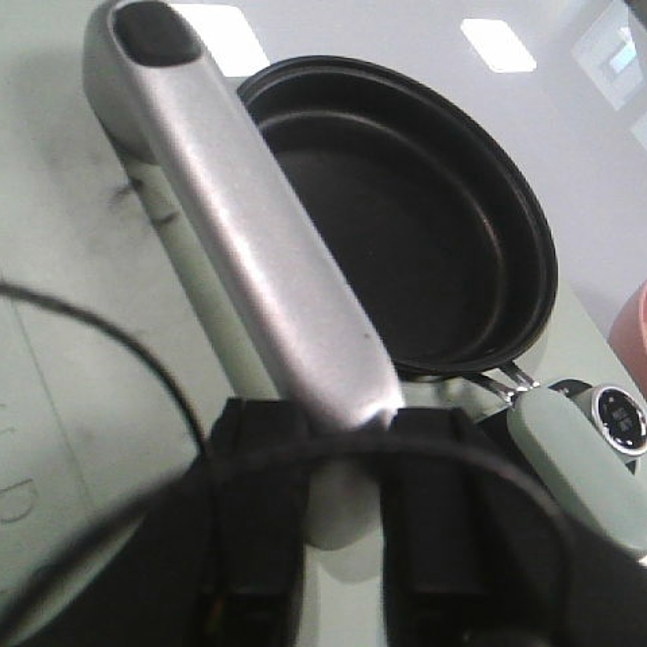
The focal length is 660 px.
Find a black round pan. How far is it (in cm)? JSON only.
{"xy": [433, 228], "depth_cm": 31.6}
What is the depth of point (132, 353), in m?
0.148
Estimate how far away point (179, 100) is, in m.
0.140
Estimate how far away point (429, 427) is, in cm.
10.8
